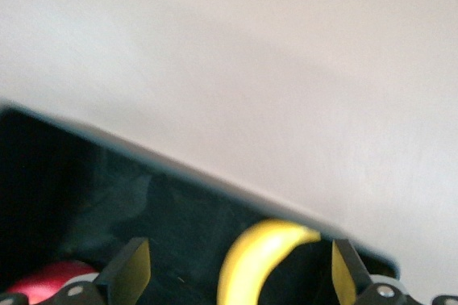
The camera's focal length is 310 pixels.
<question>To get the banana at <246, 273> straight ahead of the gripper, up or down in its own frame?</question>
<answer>down</answer>
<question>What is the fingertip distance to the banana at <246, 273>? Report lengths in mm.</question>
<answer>128 millimetres</answer>
